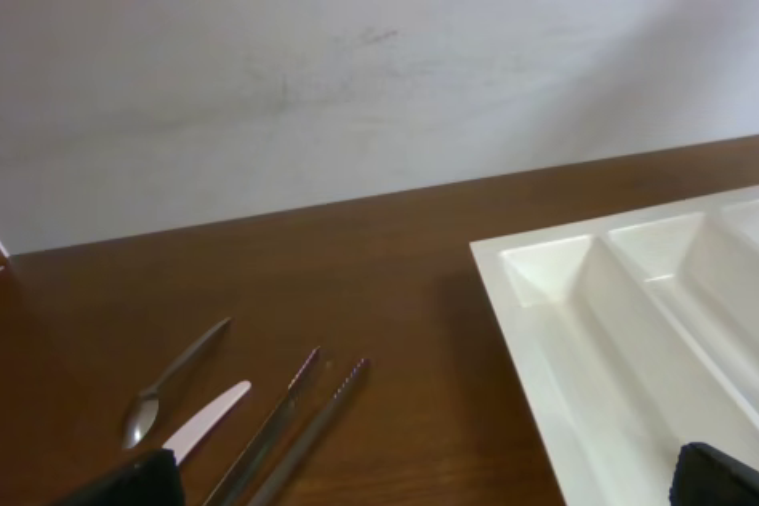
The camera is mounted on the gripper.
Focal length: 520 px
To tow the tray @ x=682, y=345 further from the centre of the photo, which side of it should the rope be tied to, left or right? Right.
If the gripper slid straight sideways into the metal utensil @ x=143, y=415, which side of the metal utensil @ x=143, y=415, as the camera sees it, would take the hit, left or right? Right.
